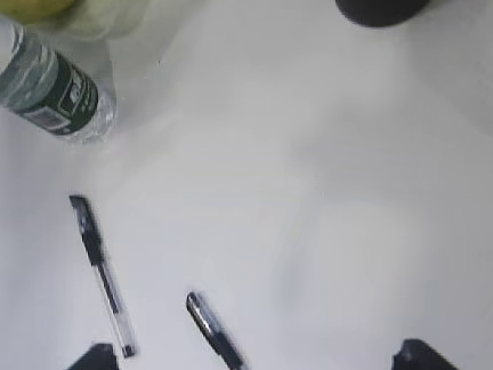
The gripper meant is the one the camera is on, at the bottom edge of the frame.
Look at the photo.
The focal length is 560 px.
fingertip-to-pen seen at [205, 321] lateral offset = 31 mm to the left
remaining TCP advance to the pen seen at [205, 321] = 259 mm
